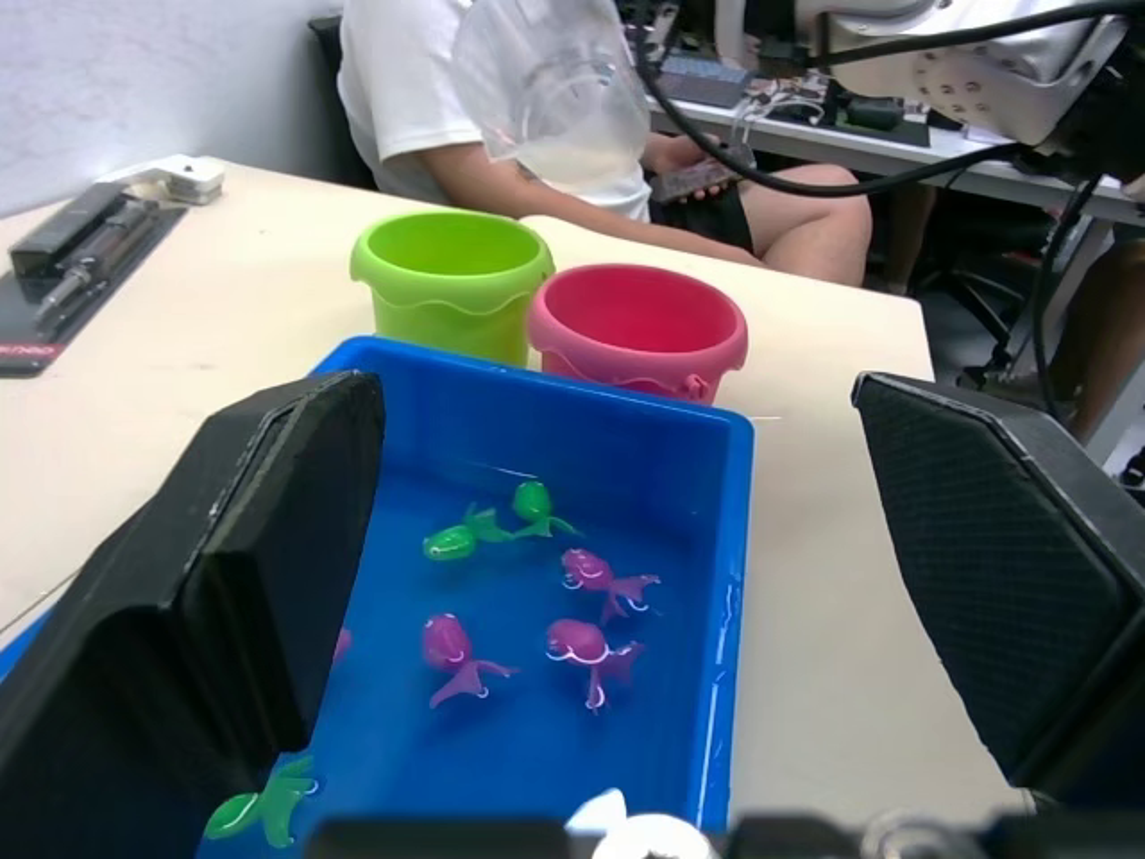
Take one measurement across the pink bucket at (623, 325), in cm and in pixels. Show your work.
Physical span ≈ 10.8 cm
Edges: (532, 307), (746, 349)
Span in the image = sqrt((746 - 532)^2 + (349 - 307)^2) = 218 px
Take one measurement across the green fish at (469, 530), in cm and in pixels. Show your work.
Physical span ≈ 3.4 cm
Edges: (424, 548), (494, 521)
Span in the image = sqrt((494 - 424)^2 + (548 - 521)^2) = 75 px
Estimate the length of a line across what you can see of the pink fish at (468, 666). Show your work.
Physical span ≈ 2.9 cm
Edges: (459, 622), (474, 695)
Span in the image = sqrt((474 - 459)^2 + (695 - 622)^2) = 75 px
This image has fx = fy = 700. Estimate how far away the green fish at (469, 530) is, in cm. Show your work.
Distance = focal length * physical span / span in the image = 700 * 3.4 / 75 = 31.7 cm
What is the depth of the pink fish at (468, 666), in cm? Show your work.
Distance = focal length * physical span / span in the image = 700 * 2.9 / 75 = 27.1 cm
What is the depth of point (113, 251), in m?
0.528
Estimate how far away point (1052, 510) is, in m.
0.061
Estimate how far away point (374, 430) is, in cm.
9.4
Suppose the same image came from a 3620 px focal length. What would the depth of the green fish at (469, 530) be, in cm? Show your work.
Distance = focal length * physical span / span in the image = 3620 * 3.4 / 75 = 164.1 cm
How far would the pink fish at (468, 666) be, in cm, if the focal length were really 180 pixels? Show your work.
Distance = focal length * physical span / span in the image = 180 * 2.9 / 75 = 7.0 cm
